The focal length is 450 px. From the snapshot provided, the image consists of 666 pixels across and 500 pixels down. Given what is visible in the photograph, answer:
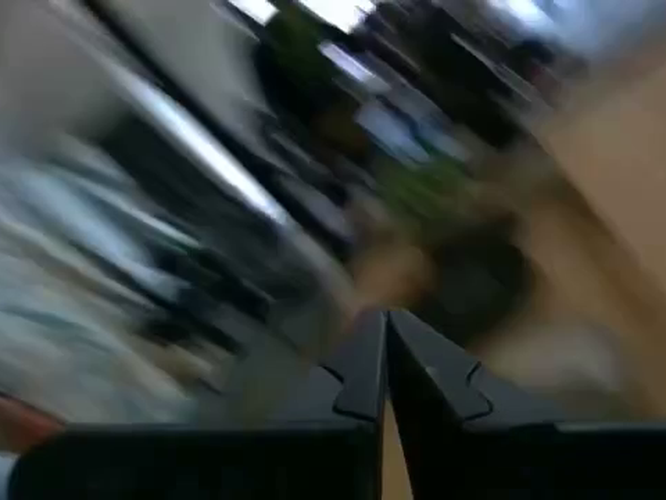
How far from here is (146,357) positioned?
2.41m

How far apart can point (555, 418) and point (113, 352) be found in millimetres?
2623

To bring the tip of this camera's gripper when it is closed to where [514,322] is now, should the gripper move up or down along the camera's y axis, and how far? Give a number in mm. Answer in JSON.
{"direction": "down", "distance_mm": 62}

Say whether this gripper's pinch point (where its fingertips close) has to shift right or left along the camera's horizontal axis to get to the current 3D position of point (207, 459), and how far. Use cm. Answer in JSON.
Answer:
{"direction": "left", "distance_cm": 2.5}

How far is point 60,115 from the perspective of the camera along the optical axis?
2345mm

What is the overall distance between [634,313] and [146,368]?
7.990 ft

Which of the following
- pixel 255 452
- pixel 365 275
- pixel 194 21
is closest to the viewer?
pixel 255 452

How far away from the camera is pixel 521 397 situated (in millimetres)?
63

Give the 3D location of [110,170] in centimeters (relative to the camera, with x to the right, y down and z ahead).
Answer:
(-113.4, -40.7, 234.3)

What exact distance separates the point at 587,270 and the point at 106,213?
240.9cm

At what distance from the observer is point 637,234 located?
0.45 meters

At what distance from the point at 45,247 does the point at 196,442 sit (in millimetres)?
2680

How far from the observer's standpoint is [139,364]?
2.40m

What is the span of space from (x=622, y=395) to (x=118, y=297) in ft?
8.05

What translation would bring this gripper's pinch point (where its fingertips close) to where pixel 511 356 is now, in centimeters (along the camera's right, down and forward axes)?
(17.0, 9.2, 35.2)

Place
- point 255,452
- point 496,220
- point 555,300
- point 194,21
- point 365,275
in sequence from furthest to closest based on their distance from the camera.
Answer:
point 194,21 > point 365,275 > point 496,220 > point 555,300 > point 255,452

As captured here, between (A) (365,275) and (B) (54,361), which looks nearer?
(A) (365,275)

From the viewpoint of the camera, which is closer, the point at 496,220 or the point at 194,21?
the point at 496,220

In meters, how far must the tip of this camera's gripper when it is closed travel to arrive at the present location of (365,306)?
0.62

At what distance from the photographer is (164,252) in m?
2.19

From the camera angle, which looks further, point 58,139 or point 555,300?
point 58,139

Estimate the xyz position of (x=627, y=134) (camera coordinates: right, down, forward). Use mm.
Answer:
(382, -150, 563)

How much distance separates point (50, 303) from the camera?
2.28m

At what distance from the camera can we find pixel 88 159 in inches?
91.78

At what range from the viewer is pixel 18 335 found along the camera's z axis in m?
2.21

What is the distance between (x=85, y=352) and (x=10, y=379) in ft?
1.05

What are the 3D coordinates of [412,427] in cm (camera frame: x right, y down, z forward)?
(1.4, 3.2, 8.1)
